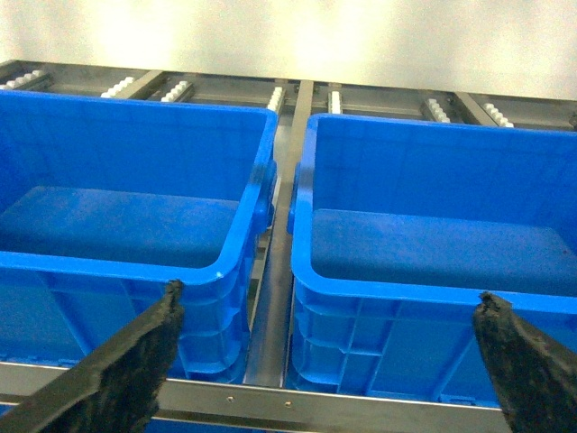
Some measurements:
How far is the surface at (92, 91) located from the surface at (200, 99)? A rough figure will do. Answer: 338 millimetres
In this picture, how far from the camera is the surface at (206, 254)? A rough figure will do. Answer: 500 millimetres
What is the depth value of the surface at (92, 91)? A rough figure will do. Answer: 1088 millimetres
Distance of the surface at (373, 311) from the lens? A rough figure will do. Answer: 261 millimetres
